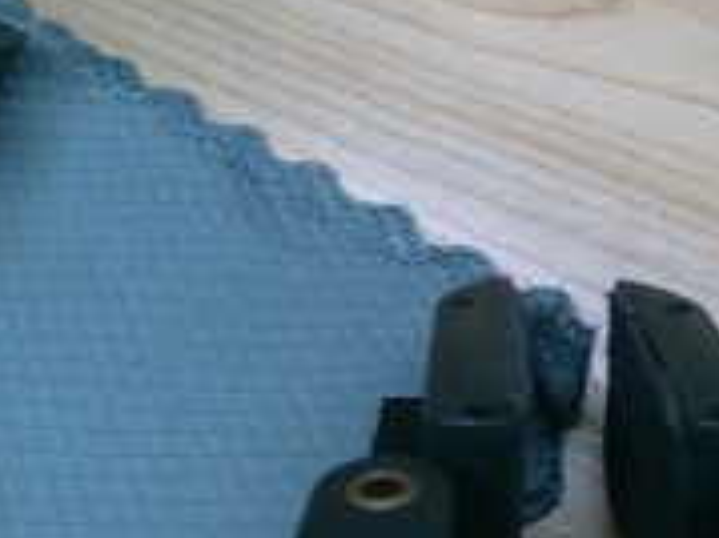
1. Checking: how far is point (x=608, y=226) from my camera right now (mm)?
122
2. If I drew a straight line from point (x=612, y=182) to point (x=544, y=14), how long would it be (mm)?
35
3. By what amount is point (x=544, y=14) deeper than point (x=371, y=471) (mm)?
73
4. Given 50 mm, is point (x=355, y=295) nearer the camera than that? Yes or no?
No.
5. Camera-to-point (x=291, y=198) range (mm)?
118
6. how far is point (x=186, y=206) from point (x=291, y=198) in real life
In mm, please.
14
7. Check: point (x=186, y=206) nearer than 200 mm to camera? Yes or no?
Yes.
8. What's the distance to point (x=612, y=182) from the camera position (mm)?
126
